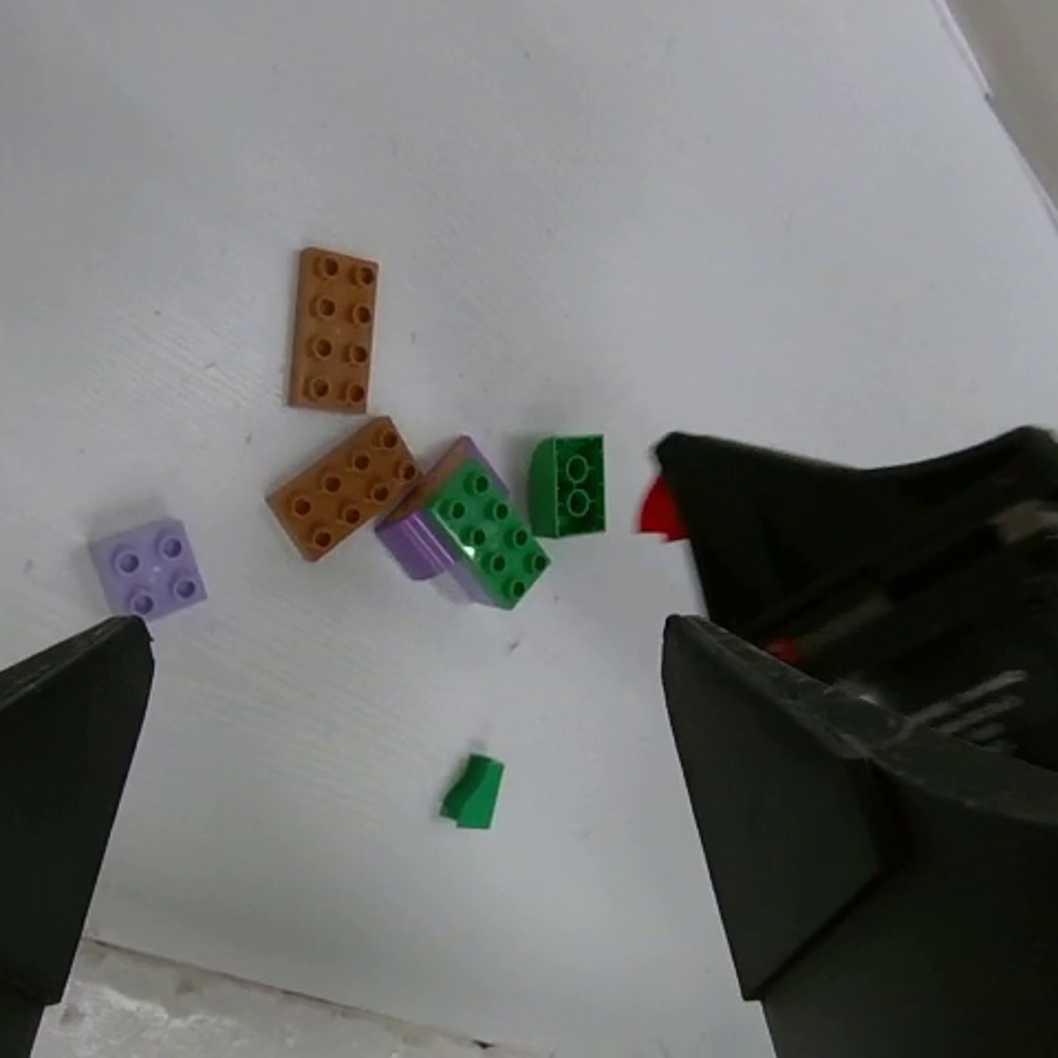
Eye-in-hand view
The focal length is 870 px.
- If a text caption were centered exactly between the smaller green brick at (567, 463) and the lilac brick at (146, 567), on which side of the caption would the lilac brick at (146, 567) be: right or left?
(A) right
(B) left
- B
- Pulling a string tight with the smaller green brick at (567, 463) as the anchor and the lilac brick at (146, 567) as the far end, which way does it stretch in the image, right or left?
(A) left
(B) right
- A
